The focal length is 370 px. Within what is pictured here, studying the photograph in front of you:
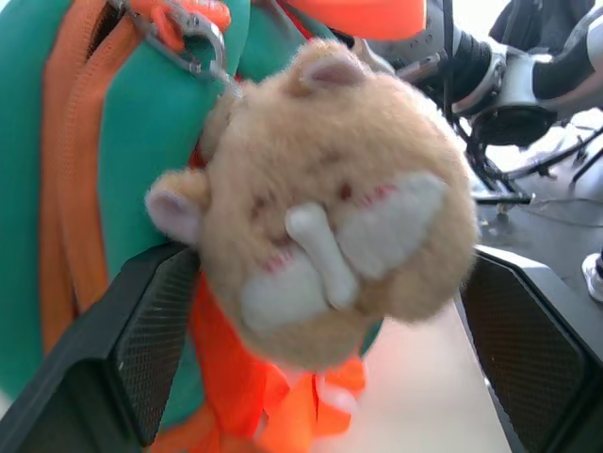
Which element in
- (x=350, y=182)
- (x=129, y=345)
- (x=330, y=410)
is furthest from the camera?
(x=330, y=410)

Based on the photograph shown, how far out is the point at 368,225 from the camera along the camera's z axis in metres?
0.081

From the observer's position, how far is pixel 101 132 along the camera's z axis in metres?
0.088

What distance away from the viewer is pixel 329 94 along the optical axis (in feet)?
0.289

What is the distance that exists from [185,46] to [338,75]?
1.65 inches

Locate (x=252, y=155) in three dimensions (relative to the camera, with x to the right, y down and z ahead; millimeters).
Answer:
(-12, -17, 87)

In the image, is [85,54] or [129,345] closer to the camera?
[129,345]

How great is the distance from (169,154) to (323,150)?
3.9cm

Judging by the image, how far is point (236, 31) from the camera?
0.104 m

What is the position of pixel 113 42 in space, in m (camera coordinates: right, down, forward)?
(-0.047, -0.046, 0.091)

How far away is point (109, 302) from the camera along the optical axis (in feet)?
0.217

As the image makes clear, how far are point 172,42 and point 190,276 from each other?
0.193ft

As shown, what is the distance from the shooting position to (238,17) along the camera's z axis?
105 mm

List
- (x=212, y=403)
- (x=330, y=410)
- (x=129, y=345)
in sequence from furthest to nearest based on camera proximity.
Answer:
(x=330, y=410)
(x=212, y=403)
(x=129, y=345)

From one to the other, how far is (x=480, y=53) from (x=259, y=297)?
31.0 cm

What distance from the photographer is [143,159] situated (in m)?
0.090

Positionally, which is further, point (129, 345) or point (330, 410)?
point (330, 410)

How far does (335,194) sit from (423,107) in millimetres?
31

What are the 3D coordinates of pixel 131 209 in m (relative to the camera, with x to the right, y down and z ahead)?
(-0.041, -0.005, 0.090)

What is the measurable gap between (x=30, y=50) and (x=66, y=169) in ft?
0.102

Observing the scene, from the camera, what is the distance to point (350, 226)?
8.3 centimetres

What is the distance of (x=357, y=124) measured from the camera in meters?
0.083
